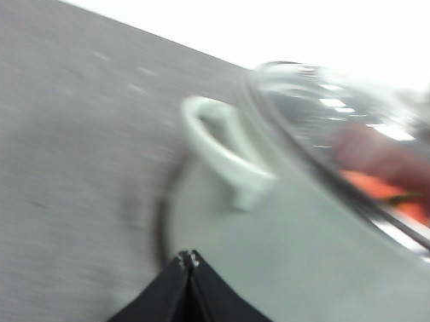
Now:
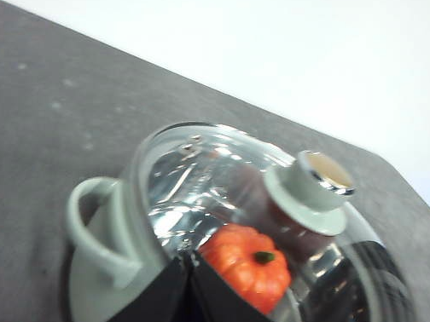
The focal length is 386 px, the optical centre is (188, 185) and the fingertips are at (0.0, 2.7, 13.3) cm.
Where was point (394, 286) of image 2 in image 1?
out of view
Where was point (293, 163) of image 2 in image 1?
out of view
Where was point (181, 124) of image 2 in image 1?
[287, 64]
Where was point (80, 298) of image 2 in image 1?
[186, 229]
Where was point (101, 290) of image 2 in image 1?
[218, 215]
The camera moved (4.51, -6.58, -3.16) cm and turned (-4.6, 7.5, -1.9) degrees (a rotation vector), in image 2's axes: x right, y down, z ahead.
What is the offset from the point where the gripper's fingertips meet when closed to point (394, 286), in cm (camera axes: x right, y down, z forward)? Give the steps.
Match in image 1: out of view, so can't triangulate
Depth: about 31.3 cm
Right of the camera = (x - centre x) * depth / focal length = (394 - 188) * 31.3 / 386 = 16.7 cm
Down from the camera = (y - centre y) * depth / focal length = (286 - 185) * 31.3 / 386 = 8.2 cm
Offset = (right, down, depth) - fingertips = (16.7, 8.2, 31.3) - (0.0, 2.7, 13.3) = (16.7, 5.5, 18.0) cm
Between the fingers? no
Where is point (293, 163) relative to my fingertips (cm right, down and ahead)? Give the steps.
Match in image 1: out of view, so can't triangulate
Depth: about 27.6 cm
Right of the camera = (x - centre x) * depth / focal length = (293 - 188) * 27.6 / 386 = 7.5 cm
Down from the camera = (y - centre y) * depth / focal length = (163 - 185) * 27.6 / 386 = -1.6 cm
Offset = (right, down, depth) - fingertips = (7.5, -1.6, 27.6) - (0.0, 2.7, 13.3) = (7.5, -4.3, 14.3) cm
Between the fingers? no
